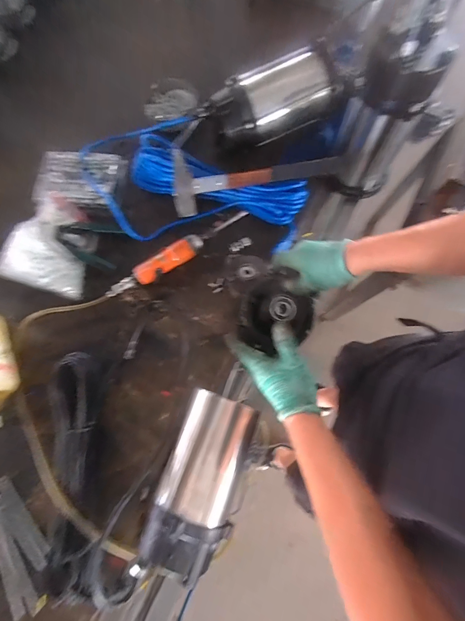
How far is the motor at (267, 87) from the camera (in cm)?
63.3
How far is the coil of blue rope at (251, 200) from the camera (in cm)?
63.4
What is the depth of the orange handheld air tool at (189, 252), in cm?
60.8
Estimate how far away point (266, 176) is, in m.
0.577
